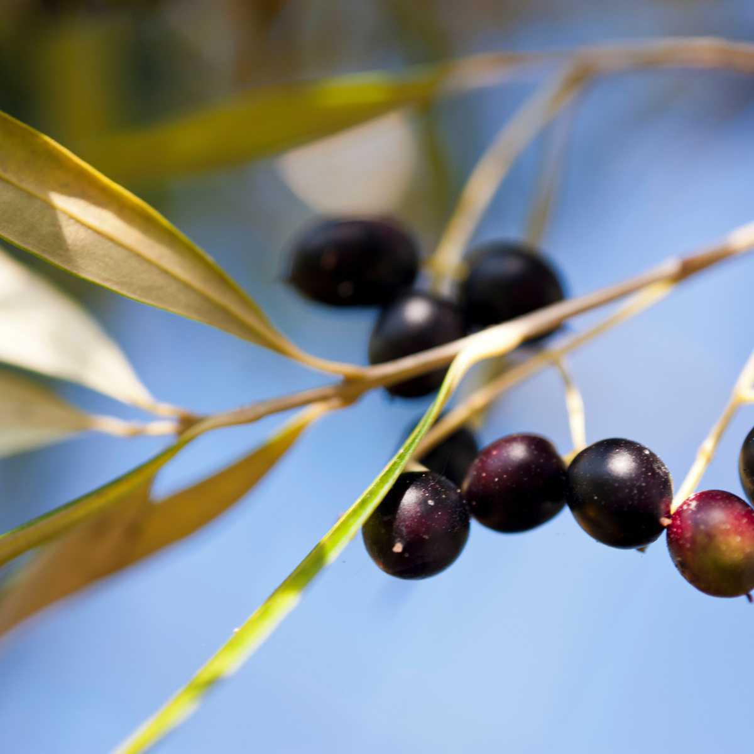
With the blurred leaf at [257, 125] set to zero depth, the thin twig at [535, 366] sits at -0.050m.
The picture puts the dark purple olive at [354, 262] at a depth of 0.179m.
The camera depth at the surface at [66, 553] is 0.176m.
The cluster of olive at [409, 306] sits 0.171m from the camera.
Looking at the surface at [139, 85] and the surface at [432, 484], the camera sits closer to the surface at [432, 484].
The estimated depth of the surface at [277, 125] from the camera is 0.210m.
